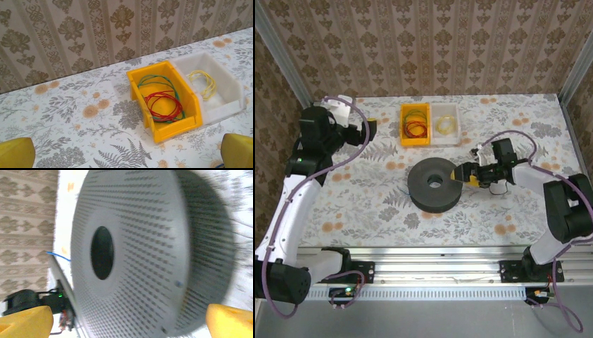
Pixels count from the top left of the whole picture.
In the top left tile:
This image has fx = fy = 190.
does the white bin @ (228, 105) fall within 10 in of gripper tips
no
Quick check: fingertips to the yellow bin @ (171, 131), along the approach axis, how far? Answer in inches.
around 9.6 in
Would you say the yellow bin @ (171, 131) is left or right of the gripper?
right
